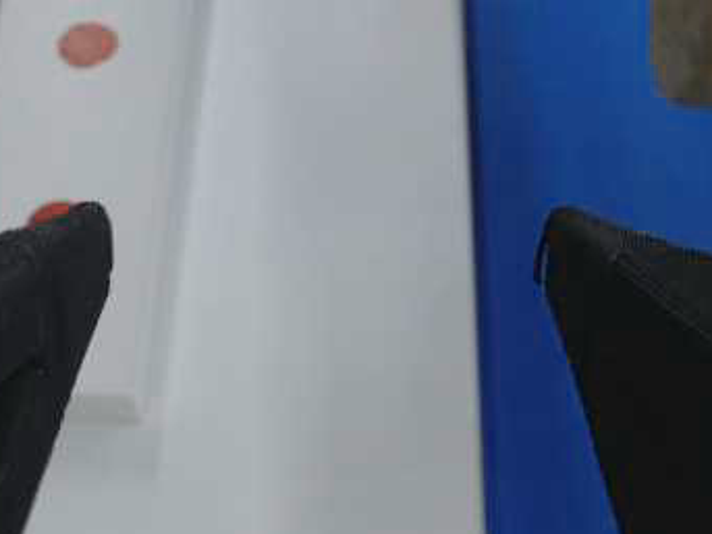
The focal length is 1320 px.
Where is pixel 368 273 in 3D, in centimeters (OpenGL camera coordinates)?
(0.3, -0.2, -35.6)

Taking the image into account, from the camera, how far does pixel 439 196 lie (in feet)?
1.208

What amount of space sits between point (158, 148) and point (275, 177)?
35 mm

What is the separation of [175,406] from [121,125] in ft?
0.261

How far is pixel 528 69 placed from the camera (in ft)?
1.287

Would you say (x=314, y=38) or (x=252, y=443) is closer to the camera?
(x=252, y=443)

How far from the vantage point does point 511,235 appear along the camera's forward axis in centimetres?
36.3

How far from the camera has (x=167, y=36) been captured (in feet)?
1.233

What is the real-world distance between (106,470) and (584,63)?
18.2cm

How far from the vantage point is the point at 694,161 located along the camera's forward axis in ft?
1.232

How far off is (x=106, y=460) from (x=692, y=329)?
23.7 centimetres

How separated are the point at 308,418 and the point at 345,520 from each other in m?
0.028

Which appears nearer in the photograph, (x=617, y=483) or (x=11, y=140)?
(x=617, y=483)

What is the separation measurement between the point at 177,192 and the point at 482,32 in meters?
0.108

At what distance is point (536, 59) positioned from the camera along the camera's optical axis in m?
0.394

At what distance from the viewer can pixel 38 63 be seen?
37.0 centimetres

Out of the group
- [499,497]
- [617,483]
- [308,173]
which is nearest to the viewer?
[617,483]

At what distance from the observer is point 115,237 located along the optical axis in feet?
1.123

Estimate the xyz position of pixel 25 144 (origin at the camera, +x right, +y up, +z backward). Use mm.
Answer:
(-90, 33, -356)

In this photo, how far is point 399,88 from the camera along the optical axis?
0.387 meters

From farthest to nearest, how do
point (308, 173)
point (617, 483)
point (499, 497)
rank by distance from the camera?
1. point (308, 173)
2. point (499, 497)
3. point (617, 483)

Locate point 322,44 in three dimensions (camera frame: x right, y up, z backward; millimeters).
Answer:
(-10, 67, -396)

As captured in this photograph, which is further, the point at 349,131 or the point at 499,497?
the point at 349,131
